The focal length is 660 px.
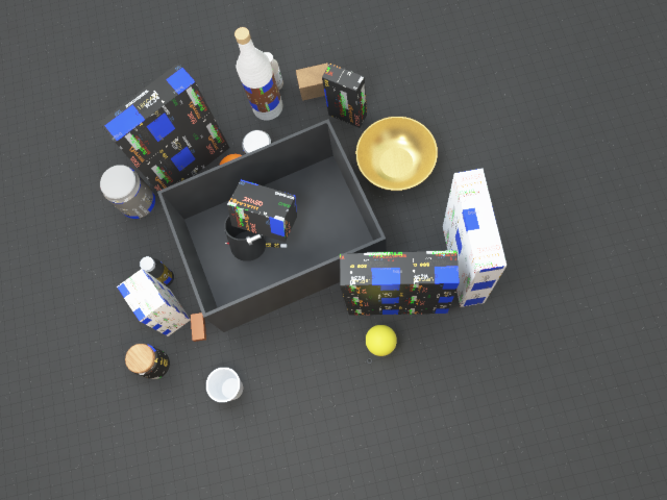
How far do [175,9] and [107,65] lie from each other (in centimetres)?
23.2

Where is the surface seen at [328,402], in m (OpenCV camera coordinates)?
(-0.010, 0.328, 1.428)

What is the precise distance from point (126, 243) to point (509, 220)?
89.5 centimetres

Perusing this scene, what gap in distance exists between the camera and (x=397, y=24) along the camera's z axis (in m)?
1.69

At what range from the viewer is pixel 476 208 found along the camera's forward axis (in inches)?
47.66

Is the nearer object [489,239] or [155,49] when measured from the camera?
[489,239]

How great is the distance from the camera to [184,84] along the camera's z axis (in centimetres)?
133.9

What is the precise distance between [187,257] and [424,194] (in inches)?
22.14

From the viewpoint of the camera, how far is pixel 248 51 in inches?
55.29

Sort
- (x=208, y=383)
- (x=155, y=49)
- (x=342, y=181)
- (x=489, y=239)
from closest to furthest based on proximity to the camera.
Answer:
(x=489, y=239)
(x=208, y=383)
(x=342, y=181)
(x=155, y=49)

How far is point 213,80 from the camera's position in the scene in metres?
1.69

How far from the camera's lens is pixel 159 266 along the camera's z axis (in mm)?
1455

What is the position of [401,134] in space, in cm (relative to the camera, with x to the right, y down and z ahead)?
(16.2, -27.3, 157.9)

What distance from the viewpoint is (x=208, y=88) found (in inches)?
66.31

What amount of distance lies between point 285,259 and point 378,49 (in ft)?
1.95

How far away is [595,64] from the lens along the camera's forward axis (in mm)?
1613

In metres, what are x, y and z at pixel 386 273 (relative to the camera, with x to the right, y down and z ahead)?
(0.097, 0.043, 1.223)

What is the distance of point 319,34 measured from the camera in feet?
5.59

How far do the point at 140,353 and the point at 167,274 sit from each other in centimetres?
19.8

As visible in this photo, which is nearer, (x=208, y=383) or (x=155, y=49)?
(x=208, y=383)

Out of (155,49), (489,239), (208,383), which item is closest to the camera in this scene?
(489,239)

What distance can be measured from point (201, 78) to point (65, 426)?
35.30 inches

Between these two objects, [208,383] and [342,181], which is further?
[342,181]
